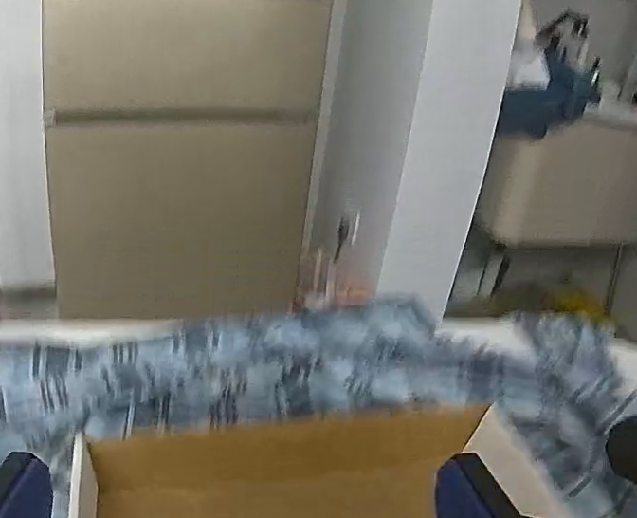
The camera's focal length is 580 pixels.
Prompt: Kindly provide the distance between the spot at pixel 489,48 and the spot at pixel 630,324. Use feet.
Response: 4.6 ft

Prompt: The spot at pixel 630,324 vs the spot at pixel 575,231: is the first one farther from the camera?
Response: Yep

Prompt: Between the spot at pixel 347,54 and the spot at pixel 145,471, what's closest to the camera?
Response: The spot at pixel 145,471

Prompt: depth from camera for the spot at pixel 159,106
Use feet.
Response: 3.3 ft

